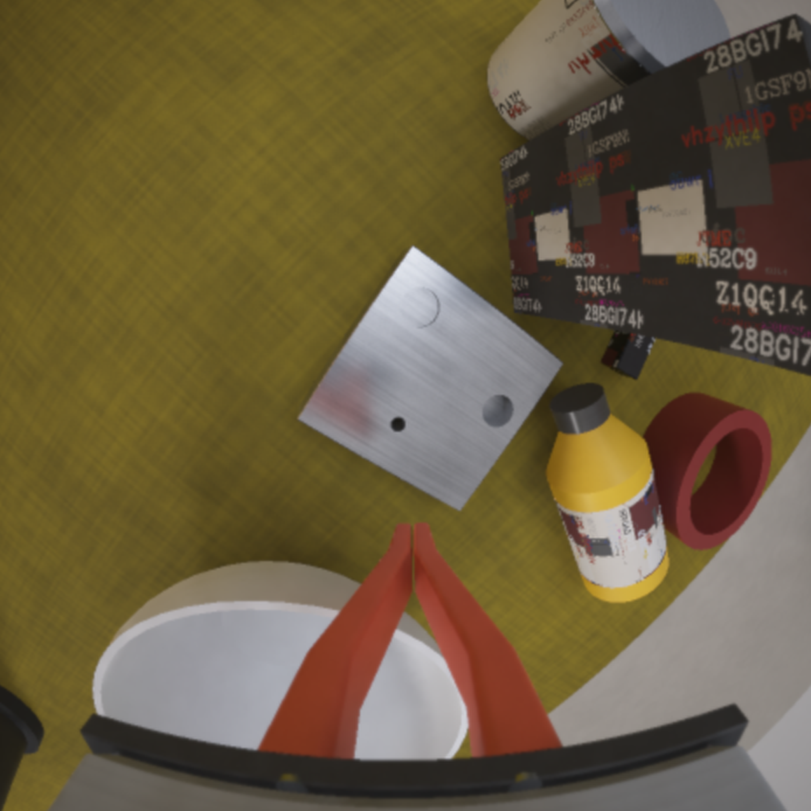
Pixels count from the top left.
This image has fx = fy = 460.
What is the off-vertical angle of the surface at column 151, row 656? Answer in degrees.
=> 29
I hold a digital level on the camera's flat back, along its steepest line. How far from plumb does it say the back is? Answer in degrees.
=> 72
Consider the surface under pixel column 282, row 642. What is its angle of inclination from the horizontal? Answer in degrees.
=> 0
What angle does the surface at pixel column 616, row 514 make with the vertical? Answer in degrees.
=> 69
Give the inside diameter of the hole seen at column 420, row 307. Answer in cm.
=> 2
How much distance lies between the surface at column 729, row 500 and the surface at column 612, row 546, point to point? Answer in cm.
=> 13
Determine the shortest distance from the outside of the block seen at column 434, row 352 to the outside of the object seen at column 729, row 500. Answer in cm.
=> 10
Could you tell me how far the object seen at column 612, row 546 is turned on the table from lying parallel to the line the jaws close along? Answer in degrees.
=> 66
